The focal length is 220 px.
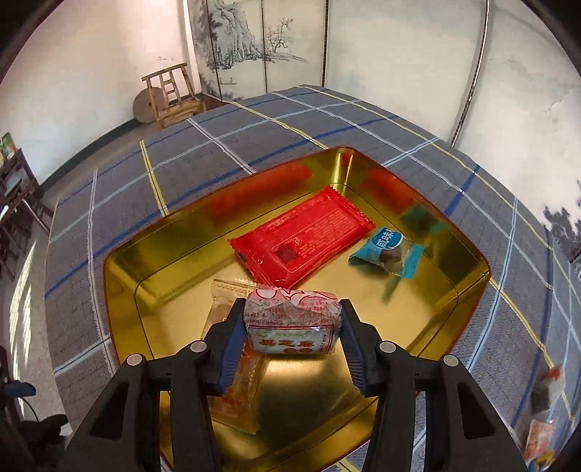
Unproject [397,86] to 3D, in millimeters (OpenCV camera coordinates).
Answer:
(302, -456, 464)

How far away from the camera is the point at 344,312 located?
0.10 metres

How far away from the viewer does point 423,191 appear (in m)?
0.24

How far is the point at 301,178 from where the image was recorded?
0.20 meters

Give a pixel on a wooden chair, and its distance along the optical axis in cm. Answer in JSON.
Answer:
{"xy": [170, 94], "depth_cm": 142.0}

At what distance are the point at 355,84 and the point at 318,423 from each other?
0.81 metres

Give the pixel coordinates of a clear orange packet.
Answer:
[247, 382]

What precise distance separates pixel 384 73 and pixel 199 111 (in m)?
1.52

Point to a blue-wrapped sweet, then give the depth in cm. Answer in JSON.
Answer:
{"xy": [388, 252], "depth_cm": 15.4}

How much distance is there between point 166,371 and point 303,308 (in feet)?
0.22

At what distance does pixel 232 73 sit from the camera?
1072 mm

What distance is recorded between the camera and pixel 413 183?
0.25 m

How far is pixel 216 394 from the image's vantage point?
2.36 inches

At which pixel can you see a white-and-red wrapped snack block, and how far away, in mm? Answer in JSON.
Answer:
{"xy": [294, 321], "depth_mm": 102}

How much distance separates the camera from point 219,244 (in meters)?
0.19

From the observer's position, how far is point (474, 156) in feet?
1.33

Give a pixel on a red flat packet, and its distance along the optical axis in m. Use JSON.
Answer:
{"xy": [301, 236], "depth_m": 0.176}

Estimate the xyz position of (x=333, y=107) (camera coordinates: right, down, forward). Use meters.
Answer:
(0.087, -0.288, 0.396)

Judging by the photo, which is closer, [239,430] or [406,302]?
[239,430]

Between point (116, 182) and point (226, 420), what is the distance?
0.35 meters

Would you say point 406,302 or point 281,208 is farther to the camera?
point 281,208

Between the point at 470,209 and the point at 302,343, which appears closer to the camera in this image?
the point at 302,343
